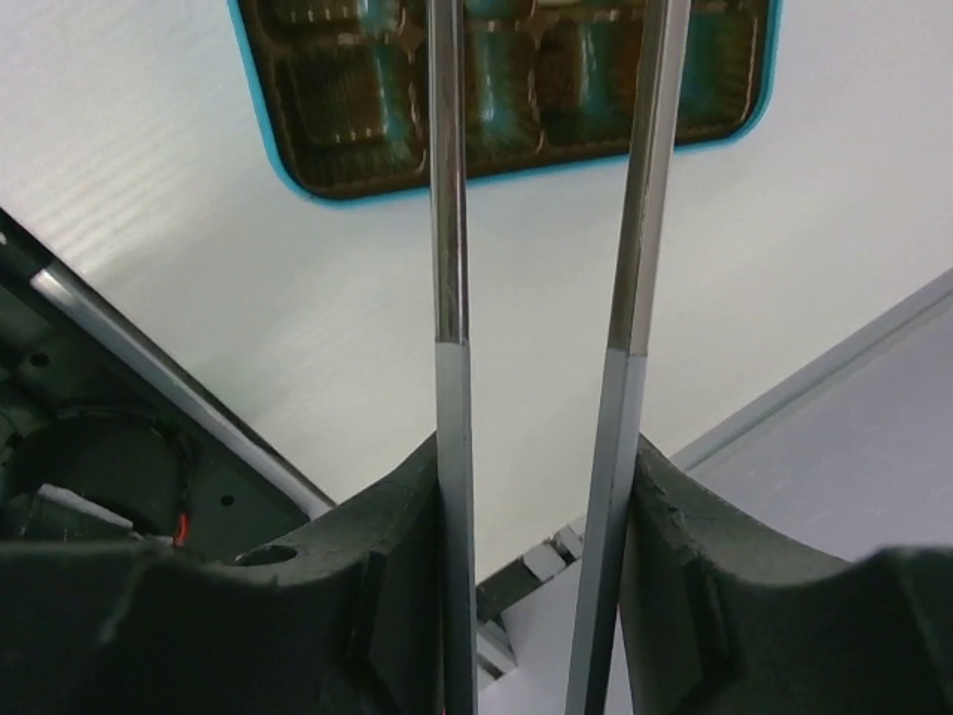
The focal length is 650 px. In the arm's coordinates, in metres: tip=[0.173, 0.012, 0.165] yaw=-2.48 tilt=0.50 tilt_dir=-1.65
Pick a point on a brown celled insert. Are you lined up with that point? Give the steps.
Brown celled insert: at (340, 90)
Going straight down, the gripper lands at: (412, 223)
Offset right in the image: about -0.023 m
Offset up in the image: about 0.057 m
Image right, in the arm's axes = (cos(yaw), sin(yaw)) = (cos(-2.48), sin(-2.48)) = (-0.789, -0.614)
Image up, in the arm's axes = (-sin(yaw), cos(yaw)) = (0.614, -0.789)
Move = offset right * image right + offset up * image up = -0.023 * (-0.789, -0.614) + 0.057 * (0.614, -0.789) = (0.053, -0.031) m
Target = tip + move = (0.173, 0.012) + (0.053, -0.031) = (0.226, -0.019) m
Distance to move = sqrt(0.053^2 + (-0.031)^2) = 0.061 m
Lined up (within 0.02 m)? 0.061 >= 0.02, so no
